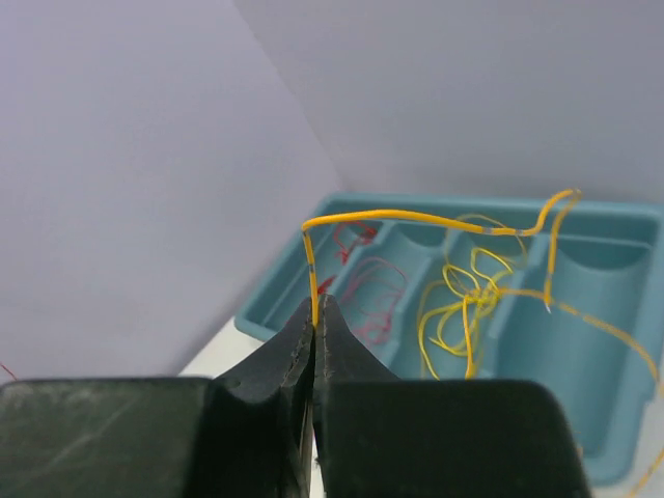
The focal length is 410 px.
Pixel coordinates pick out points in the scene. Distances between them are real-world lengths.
Give an estimate of the distance between pixel [80, 368] and pixel [2, 202]. A rough figure will do.
=> 0.29 metres.
I want to know how far pixel [117, 330] is from the camera. A rough figure will do.
=> 0.69 metres.
Depth reading at pixel [80, 368]? A rough figure will do.
=> 0.67 metres.
how much farther is pixel [129, 197] compared to pixel [405, 368]
A rough figure will do.
=> 0.14 metres.
From the camera's point of view, is pixel [2, 202] or pixel [224, 174] farther away?
=> Pixel [224, 174].
